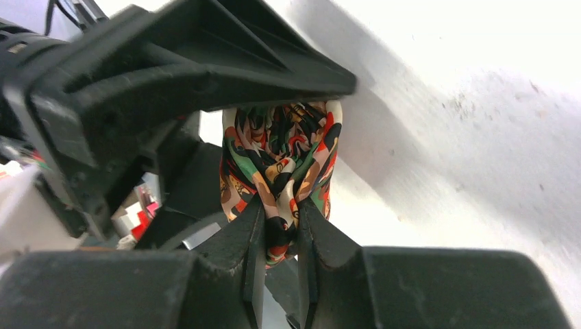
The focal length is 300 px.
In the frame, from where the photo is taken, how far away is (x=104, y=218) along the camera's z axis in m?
0.140

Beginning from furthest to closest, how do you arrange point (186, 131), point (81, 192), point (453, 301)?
point (186, 131) > point (81, 192) > point (453, 301)

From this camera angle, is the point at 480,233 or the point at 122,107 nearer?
the point at 122,107

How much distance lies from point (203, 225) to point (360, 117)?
0.117m

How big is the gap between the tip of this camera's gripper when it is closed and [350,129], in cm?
6.5

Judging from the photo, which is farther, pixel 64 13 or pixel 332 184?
pixel 64 13

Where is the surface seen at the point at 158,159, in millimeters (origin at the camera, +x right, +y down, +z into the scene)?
(-70, -3, 160)

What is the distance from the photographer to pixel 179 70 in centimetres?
9.1

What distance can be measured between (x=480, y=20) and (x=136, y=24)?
119 millimetres

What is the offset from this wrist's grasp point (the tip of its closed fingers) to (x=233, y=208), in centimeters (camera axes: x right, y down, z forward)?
(-2.5, 0.5, 0.5)

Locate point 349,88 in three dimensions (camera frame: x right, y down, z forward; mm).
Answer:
(29, -36, 141)

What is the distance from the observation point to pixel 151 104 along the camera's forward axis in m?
0.088

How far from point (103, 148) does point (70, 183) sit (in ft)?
0.109

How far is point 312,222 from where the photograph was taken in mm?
102

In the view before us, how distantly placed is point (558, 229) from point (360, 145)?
98 mm

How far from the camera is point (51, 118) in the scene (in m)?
0.073

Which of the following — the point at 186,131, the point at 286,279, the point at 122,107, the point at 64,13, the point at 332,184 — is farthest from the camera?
the point at 64,13

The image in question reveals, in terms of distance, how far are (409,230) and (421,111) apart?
8.0 centimetres

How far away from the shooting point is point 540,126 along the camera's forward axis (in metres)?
0.109

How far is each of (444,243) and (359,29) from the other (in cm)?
12.6

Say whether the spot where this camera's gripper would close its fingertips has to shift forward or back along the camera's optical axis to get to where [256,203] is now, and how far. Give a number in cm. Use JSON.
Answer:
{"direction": "back", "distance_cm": 2.5}

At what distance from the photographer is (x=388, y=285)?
0.032 metres

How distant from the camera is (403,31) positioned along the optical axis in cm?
12.9

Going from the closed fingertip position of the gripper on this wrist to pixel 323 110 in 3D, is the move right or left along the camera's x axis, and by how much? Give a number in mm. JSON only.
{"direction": "right", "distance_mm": 21}

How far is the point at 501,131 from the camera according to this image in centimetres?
11.9

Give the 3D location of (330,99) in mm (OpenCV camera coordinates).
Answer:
(20, -31, 142)

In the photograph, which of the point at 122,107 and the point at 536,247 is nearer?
the point at 122,107
